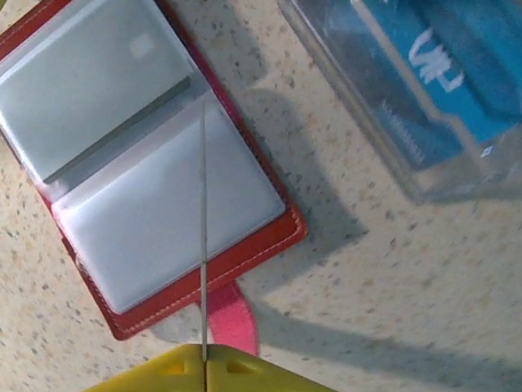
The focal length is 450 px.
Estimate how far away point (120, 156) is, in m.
0.205
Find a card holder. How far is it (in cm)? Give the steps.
Position in the image: (97, 87)
Endpoints: (41, 4), (216, 289)
Size in pixels = sqrt((216 - 41)^2 + (289 - 4)^2) = 334 px
Physical size: about 15.6 cm
Depth = focal length * physical size / size in pixels = 450 * 15.6 / 334 = 21.0 cm
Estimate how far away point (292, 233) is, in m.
0.191
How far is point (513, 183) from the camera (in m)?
0.175
